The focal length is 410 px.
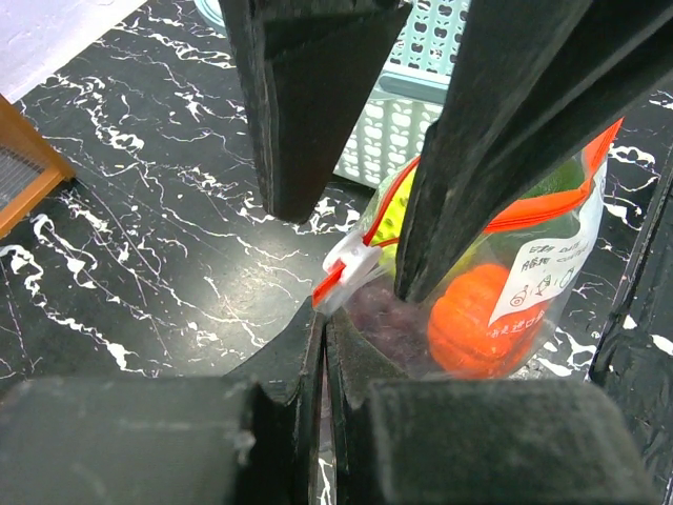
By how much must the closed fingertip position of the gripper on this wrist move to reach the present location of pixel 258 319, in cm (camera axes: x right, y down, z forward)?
(-6.1, 3.8, 22.0)

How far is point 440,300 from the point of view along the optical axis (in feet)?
0.815

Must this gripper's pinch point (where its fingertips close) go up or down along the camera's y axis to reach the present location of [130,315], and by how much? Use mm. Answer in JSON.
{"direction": "down", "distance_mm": 36}

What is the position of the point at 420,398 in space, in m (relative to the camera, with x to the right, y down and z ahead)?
(0.007, 0.012, 0.034)

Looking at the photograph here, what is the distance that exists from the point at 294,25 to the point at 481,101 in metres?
0.048

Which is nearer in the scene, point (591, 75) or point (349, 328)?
point (591, 75)

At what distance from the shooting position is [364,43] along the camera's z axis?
10.7 cm

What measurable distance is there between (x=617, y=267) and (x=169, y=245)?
1.392 ft

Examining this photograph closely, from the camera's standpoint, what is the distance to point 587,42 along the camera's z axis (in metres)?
0.070

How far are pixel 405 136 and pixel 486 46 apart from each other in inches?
10.80

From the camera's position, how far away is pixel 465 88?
0.062 m

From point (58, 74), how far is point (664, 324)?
0.734 metres

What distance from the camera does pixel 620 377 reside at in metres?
0.331

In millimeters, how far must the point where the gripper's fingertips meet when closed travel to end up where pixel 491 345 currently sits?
128

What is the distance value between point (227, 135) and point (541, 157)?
43.0 centimetres

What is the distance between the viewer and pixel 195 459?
0.031 m

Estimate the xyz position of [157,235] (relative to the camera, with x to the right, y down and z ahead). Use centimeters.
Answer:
(-17.3, -2.0, 41.5)

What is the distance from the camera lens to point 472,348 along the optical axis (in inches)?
9.30

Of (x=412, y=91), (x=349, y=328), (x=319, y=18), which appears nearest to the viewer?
(x=319, y=18)

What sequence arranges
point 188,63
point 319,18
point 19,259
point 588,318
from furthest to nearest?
point 188,63 > point 19,259 > point 588,318 > point 319,18

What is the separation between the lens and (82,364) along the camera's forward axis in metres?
0.358

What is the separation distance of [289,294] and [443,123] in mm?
321

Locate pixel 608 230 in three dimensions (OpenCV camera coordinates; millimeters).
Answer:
(268, -23, 390)

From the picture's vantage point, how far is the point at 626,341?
34.4 cm

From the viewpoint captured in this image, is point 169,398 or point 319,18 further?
point 319,18

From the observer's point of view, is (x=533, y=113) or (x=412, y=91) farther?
(x=412, y=91)

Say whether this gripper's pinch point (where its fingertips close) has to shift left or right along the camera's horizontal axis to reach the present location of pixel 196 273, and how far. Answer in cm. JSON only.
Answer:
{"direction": "left", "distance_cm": 12.5}
